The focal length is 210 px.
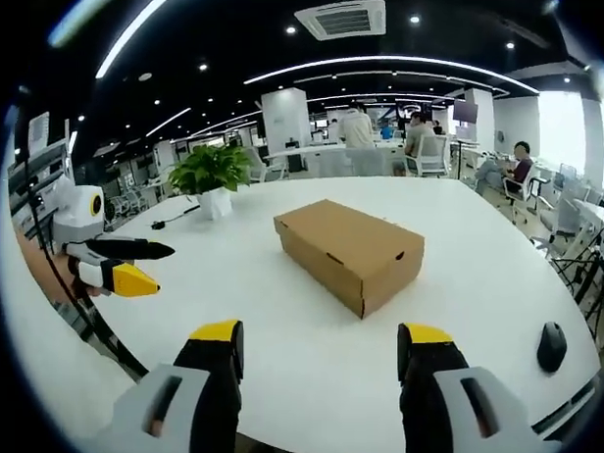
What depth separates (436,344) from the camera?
6.9 cm

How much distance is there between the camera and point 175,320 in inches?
13.23

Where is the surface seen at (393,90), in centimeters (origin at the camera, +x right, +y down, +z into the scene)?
(279.3, -429.9, 499.7)

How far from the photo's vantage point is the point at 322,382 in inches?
8.27

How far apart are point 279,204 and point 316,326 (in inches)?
25.20

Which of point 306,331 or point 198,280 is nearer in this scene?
point 306,331

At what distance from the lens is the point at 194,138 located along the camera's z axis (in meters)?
5.602

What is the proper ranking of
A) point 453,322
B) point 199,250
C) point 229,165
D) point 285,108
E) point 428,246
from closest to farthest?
point 453,322, point 428,246, point 199,250, point 229,165, point 285,108

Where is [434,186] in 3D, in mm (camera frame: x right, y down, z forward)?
(635, -197, 837)

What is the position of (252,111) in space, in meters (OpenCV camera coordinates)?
(-1.470, -3.353, 5.246)

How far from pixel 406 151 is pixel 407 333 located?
2.942m

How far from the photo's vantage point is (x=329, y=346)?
26.2cm

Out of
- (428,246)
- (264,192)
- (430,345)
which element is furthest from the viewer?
(264,192)

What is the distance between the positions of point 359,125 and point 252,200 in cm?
203.0

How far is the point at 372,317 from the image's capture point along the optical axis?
0.296m

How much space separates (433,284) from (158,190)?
6.407 metres

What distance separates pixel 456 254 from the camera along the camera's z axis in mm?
385

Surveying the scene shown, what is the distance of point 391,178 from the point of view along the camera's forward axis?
3.340 ft

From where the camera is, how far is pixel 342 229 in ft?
1.256

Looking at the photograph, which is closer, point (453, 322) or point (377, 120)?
point (453, 322)

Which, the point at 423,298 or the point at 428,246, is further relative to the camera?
the point at 428,246

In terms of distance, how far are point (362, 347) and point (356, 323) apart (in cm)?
4.8

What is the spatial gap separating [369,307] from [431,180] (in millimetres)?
947
